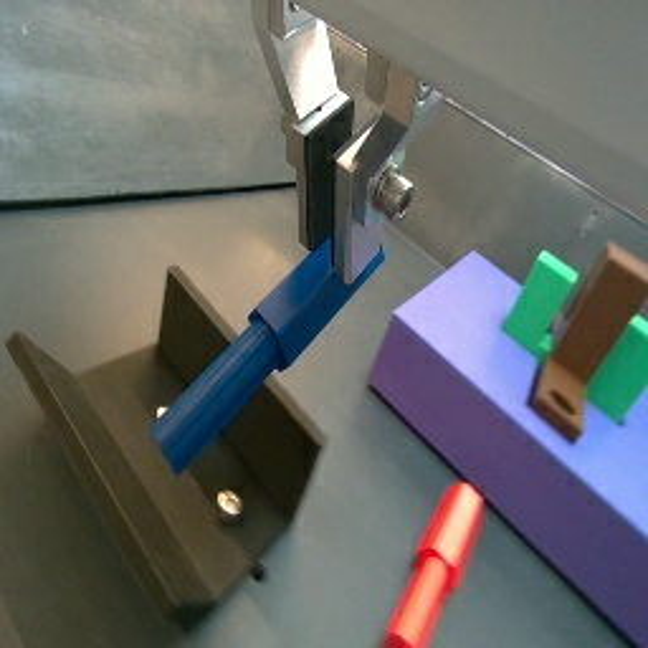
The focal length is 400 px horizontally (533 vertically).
1. Which sits in front relative to the camera, the spot at pixel (254, 122) or the spot at pixel (345, 454)?
spot at pixel (345, 454)
2. distance from camera to the spot at pixel (608, 370), in millimetres? Digits only.
299
3. Work out whether the spot at pixel (641, 337) or the spot at pixel (120, 158) is the more distant one.
spot at pixel (120, 158)
4. Distance from camera to the spot at pixel (403, 454): does it exceed 700 mm?
No
5. What's the range from the camera to the spot at pixel (429, 388), in millimetres? Digits only.
280
6. Between the spot at pixel (608, 370) and the spot at pixel (429, 388), how far is it, in millimetres? Digits only.
145
